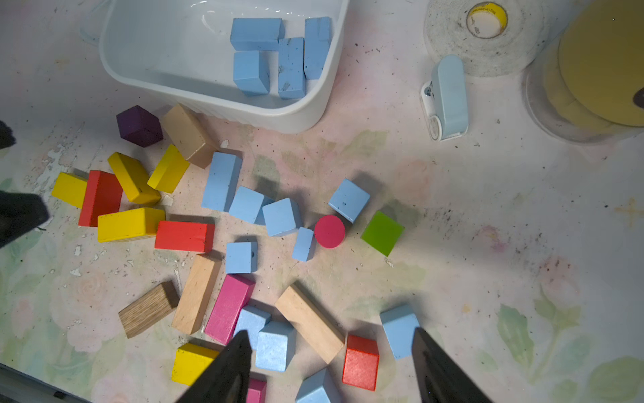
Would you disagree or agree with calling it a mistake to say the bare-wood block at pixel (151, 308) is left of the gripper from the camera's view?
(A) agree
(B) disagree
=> B
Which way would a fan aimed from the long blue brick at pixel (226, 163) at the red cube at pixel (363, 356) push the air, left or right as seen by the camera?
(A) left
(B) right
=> B
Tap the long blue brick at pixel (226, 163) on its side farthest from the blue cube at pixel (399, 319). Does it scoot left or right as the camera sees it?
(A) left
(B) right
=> B
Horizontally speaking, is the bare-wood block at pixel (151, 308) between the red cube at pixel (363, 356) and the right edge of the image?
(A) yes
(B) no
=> B
